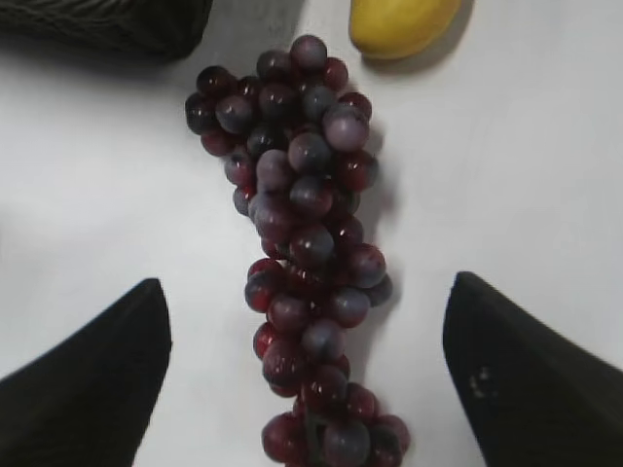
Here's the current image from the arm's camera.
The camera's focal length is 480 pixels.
Q: What's the depth to the grape at (302,244)? In inches, please. Digits only.
A: 7.7
Q: What's the depth to the spot at (164,211)? In inches, please. Digits only.
A: 9.8
Q: What's the depth to the spot at (37,74)? In inches, please. Digits only.
A: 10.9
